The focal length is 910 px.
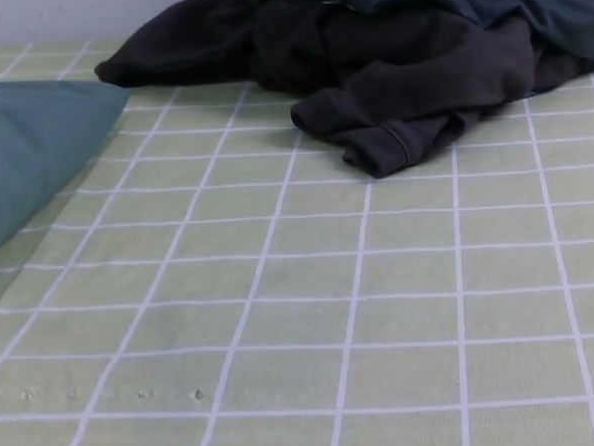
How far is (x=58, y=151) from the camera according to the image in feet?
1.662

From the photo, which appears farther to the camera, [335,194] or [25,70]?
[25,70]

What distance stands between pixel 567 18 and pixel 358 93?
5.71 inches

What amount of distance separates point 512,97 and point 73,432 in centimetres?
31.6

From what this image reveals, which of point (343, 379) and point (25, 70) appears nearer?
point (343, 379)

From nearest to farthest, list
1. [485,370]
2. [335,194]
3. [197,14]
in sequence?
[485,370] → [335,194] → [197,14]

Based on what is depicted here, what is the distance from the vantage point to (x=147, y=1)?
0.741 meters

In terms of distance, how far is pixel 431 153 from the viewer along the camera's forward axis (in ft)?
1.676

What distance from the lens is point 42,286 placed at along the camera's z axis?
444 mm

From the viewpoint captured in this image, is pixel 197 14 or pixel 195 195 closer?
pixel 195 195

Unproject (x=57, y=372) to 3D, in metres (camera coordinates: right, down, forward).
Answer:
(-0.096, 0.061, 0.387)

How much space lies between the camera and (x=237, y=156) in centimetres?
54.4

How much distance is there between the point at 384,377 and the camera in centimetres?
35.3

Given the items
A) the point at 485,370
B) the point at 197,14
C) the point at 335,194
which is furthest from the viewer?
the point at 197,14

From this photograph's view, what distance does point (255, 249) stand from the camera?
1.470 ft

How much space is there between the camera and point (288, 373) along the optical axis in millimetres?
362

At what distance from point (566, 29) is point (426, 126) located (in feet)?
0.418

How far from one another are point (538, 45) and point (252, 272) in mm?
255

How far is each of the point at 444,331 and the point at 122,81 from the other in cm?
36.4

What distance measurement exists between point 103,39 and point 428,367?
0.491 meters

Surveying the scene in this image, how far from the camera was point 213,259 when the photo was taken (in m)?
0.446

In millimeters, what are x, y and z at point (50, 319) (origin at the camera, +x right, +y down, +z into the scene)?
(-107, 43, 419)

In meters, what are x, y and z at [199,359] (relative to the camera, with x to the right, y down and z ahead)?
(-0.040, 0.056, 0.379)
